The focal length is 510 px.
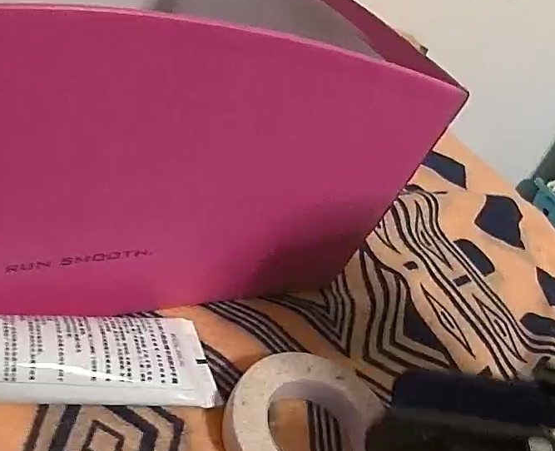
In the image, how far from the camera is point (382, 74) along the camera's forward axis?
144mm

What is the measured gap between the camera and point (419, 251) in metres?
0.281

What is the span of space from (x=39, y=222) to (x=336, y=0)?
0.540 ft

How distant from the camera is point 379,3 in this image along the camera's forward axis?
48.4 centimetres

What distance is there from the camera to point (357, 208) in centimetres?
18.9

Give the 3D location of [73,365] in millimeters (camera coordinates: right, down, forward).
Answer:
(-56, 37, 129)

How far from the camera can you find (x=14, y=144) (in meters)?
0.103

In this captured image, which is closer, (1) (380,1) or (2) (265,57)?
(2) (265,57)

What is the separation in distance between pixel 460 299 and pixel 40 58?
0.234 meters

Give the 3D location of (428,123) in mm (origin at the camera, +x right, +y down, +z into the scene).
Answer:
(52, -37, 171)

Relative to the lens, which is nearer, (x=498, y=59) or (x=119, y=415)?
(x=119, y=415)

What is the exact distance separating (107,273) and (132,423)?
0.046m

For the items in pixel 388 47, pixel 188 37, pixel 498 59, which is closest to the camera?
pixel 188 37

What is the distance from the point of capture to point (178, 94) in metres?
0.117

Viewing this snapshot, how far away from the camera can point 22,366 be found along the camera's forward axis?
0.396 ft

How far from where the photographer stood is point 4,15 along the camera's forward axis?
0.082m

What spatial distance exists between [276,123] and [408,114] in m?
0.049

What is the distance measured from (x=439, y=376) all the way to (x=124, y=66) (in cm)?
13.3

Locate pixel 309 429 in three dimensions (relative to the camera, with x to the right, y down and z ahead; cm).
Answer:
(1.1, 6.7, 16.1)

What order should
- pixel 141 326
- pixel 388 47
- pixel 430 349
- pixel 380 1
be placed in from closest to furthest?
pixel 141 326
pixel 388 47
pixel 430 349
pixel 380 1

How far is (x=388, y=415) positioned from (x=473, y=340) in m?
0.123

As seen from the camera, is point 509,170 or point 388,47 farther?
point 509,170

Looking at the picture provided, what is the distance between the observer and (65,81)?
100mm
